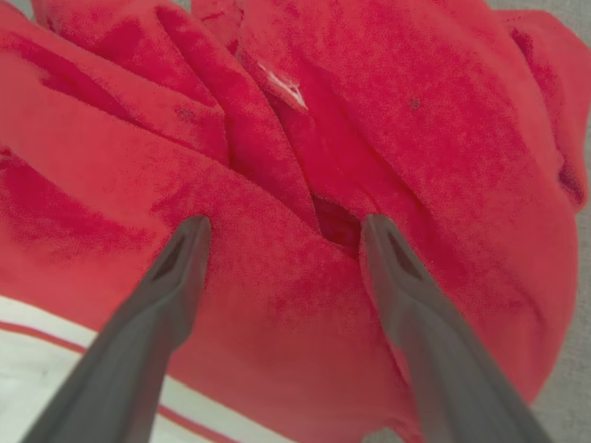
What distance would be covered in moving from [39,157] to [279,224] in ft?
0.240

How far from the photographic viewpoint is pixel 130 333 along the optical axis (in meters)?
0.071

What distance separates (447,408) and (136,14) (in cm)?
13.2

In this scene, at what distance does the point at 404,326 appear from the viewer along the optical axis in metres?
0.080

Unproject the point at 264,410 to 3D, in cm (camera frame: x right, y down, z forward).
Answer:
(-1.0, 5.9, 12.5)

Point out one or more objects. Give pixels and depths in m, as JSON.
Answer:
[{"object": "garment", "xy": [288, 163], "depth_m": 0.131}]

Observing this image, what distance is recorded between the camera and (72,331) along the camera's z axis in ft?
0.411

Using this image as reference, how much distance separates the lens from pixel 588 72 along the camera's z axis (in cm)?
14.4

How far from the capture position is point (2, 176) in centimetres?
13.0

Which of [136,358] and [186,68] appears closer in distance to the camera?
[136,358]

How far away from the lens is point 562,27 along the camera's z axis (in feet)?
0.474

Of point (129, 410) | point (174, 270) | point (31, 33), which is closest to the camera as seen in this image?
point (129, 410)

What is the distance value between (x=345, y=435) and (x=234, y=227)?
0.076 m

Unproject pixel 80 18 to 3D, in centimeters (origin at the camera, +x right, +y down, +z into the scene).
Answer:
(-6.9, -6.5, 12.2)

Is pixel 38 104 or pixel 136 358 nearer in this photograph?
pixel 136 358

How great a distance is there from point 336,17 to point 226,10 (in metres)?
0.059

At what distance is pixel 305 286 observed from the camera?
11.1 cm

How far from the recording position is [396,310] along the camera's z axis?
82 mm
